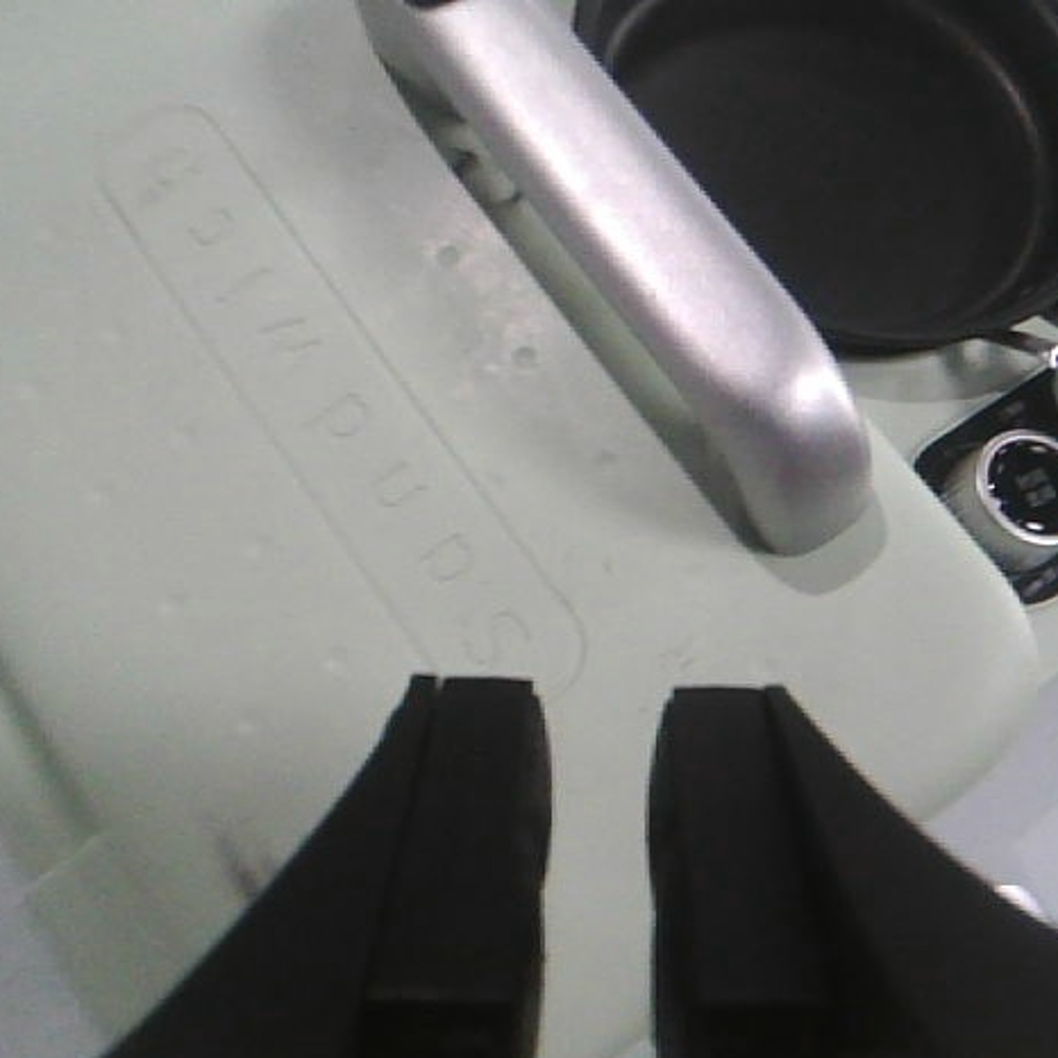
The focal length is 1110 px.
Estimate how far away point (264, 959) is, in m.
0.071
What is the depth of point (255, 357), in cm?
22.6
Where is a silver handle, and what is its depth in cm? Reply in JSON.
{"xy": [759, 375], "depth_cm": 17.9}
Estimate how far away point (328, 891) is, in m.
0.078
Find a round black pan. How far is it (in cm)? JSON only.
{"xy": [920, 157], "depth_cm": 34.9}
